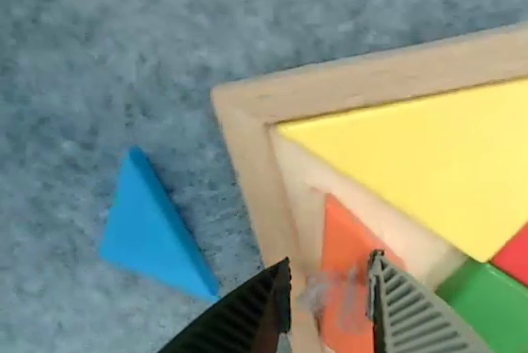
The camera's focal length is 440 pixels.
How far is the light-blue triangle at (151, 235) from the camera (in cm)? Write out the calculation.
Real size ≈ 2.3 cm
Opposite edges: (109, 260), (182, 218)
Size in pixels = √((182 − 109)² + (260 − 218)²) = 84 px
Depth = focal length × real size / size in pixels = 440 × 2.3 / 84 = 12.0 cm
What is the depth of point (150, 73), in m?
0.110
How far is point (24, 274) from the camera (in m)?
0.139
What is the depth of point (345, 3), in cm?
10.3
